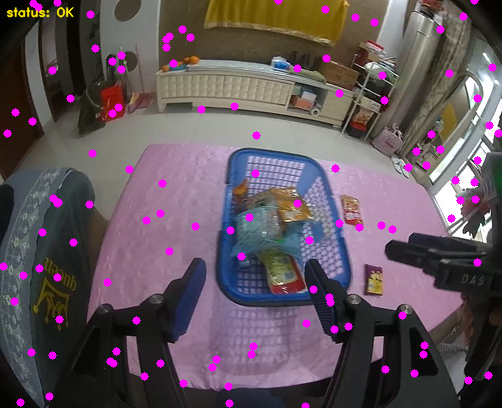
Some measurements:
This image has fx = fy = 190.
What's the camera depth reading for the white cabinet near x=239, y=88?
approximately 130.7 cm
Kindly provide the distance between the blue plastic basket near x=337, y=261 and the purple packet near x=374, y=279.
approximately 19.3 cm
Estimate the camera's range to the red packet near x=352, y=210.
approximately 46.3 cm
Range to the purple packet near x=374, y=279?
approximately 35.0 cm
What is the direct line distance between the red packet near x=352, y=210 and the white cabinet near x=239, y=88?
approximately 134.0 cm
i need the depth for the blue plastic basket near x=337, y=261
approximately 25.5 cm
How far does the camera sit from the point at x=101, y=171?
approximately 94.5 cm
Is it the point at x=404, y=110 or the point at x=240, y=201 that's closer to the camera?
the point at x=240, y=201
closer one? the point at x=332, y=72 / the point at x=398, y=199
the point at x=398, y=199
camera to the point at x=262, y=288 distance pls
approximately 32.3 cm
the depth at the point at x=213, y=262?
approximately 33.7 cm
